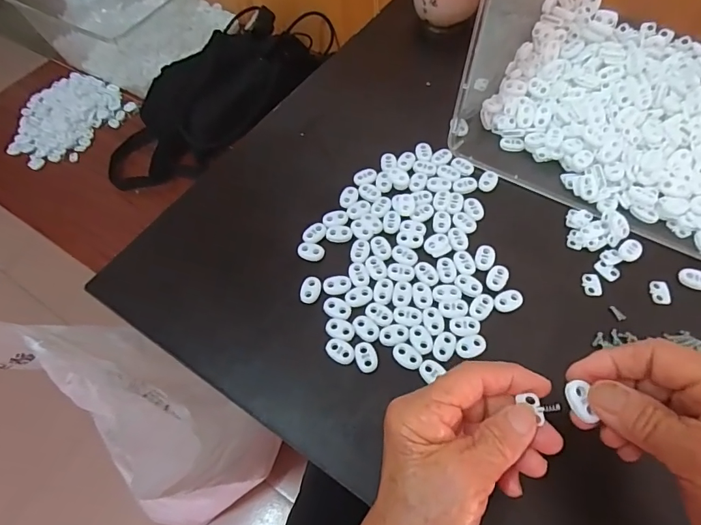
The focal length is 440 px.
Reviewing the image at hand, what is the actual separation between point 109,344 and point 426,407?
20.95 inches

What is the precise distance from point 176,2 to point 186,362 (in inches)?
29.40

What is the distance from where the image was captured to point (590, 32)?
1.309ft

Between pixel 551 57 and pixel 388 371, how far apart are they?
0.33m

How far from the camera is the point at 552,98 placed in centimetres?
40.4

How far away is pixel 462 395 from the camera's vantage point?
0.23m

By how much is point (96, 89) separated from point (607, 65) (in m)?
0.86

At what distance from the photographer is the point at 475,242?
0.37 m

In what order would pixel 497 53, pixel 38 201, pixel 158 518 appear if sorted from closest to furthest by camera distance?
pixel 497 53
pixel 38 201
pixel 158 518

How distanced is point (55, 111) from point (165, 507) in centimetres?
78.0

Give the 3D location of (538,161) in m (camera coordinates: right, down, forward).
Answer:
(0.176, -0.094, 0.401)

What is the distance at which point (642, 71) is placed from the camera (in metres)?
0.38

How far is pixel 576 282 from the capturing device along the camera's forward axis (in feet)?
1.13

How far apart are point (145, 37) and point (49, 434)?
1.12 metres

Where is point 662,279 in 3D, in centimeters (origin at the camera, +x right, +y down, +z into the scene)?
(24.7, 1.3, 34.1)

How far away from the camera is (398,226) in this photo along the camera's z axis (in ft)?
1.24

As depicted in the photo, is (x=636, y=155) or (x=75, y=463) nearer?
(x=636, y=155)

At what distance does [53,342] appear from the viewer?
483 mm

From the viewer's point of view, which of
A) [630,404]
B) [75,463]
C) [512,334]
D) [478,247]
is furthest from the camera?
[75,463]

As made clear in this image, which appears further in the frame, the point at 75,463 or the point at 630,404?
the point at 75,463

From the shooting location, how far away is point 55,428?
4.230 ft

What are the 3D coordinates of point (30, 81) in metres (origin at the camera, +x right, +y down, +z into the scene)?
(-0.624, -0.354, 0.859)

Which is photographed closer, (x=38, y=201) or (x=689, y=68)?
(x=689, y=68)
